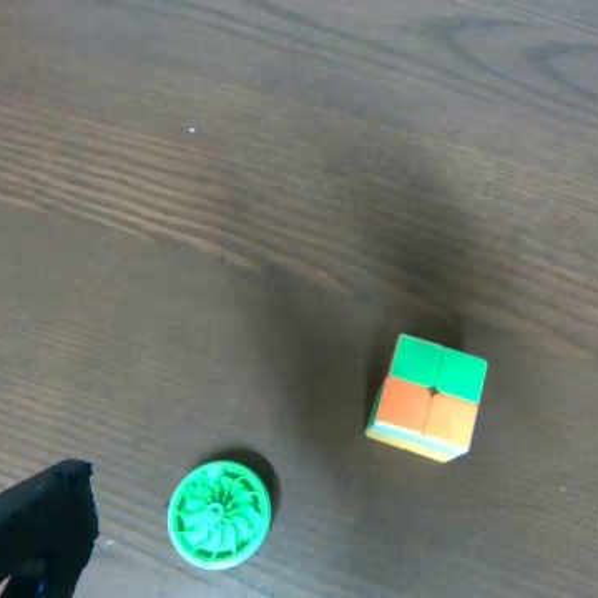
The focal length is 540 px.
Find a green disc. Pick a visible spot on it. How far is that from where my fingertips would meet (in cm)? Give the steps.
Where the fingertips would meet: pixel (339, 490), depth ≈ 9.5 cm
Green disc: pixel (220, 500), depth ≈ 27.4 cm
Forward = object depth - fingertip depth = 27.4 - 9.5 = 17.9 cm
Right of the fingertips ≈ -6.3 cm
Down from the fingertips ≈ 6.9 cm
Distance = sqrt(forward^2 + right^2 + down^2) = sqrt(17.9^2 + (-6.3)^2 + 6.9^2) = 20.2 cm
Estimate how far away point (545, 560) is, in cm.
29.5
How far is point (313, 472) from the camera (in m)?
0.305
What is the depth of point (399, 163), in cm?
38.9
